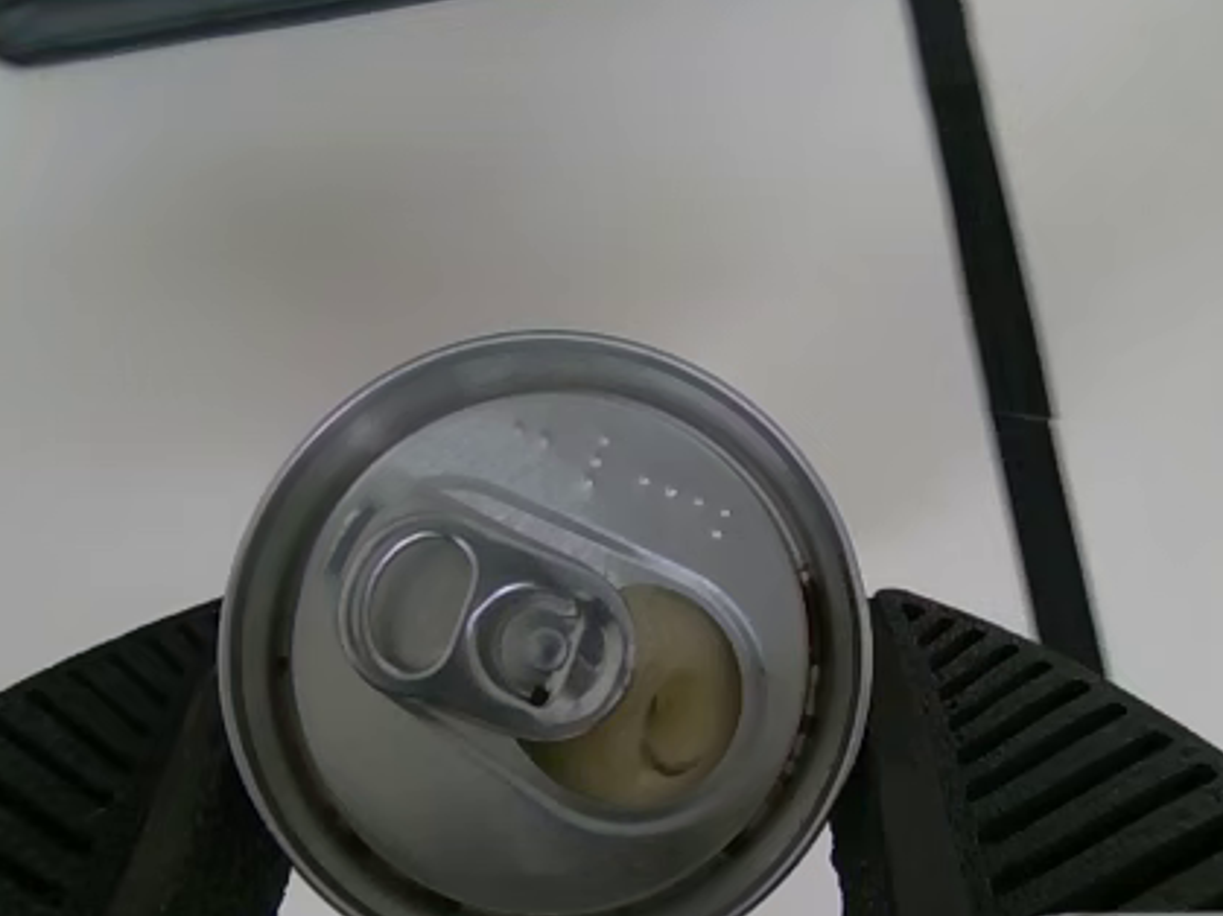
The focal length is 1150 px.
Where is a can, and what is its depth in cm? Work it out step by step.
Position in the image: (544, 654)
Edge pixels: (220, 657), (868, 657)
Apparent size = 868 - 220 = 648 px
Real size ≈ 5.5 cm
Distance from the camera = focal length · real size / apparent size = 1150 · 5.5 / 648 = 9.8 cm
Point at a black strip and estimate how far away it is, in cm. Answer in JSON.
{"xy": [958, 106], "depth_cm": 34.2}
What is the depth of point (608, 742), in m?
0.096
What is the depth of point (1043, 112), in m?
0.341
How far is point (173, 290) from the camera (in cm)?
34.4
